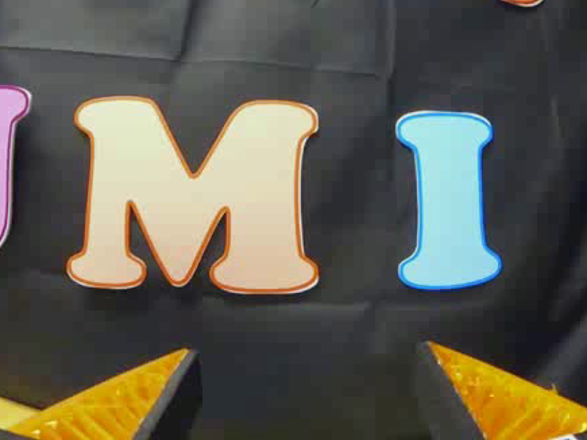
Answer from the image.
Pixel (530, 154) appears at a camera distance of 64.7 centimetres.
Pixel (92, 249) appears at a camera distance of 56.3 centimetres.
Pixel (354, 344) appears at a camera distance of 60.8 centimetres.
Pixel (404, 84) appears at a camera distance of 64.0 centimetres.
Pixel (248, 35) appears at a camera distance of 62.4 centimetres.
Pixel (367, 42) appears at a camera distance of 64.2 centimetres.
